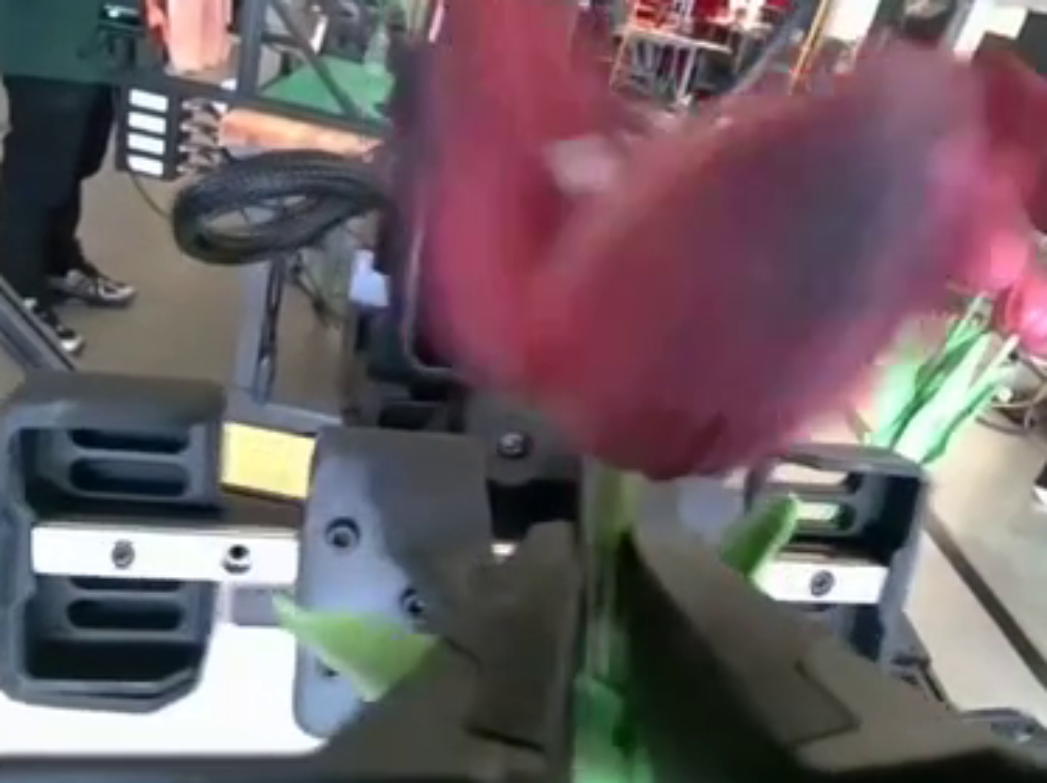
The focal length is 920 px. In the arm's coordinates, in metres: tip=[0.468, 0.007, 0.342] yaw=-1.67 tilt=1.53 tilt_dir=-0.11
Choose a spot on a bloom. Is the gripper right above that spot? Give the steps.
Bloom: at (725, 225)
Going straight down, the gripper lands at: (581, 568)
Offset right in the image ≈ 0.002 m
Offset up in the image ≈ -0.007 m (measured in the arm's xy plane; from this camera angle, the point appears above the landing spot)
Image right, in the arm's axes = (cos(yaw), sin(yaw)) = (cos(-1.67), sin(-1.67)) = (-0.099, -0.995)
Image up, in the arm's axes = (-sin(yaw), cos(yaw)) = (0.995, -0.099)
Move = offset right · image right + offset up · image up = 0.002 · (-0.099, -0.995) + (-0.007) · (0.995, -0.099) = (-0.007, -0.001) m
Target = tip + move = (0.468, 0.007) + (-0.007, -0.001) = (0.461, 0.006) m
Length of the move = √((-0.007)² + (-0.001)²) = 0.007 m
Lined up (within 0.02 m)? 0.007 < 0.02, so yes
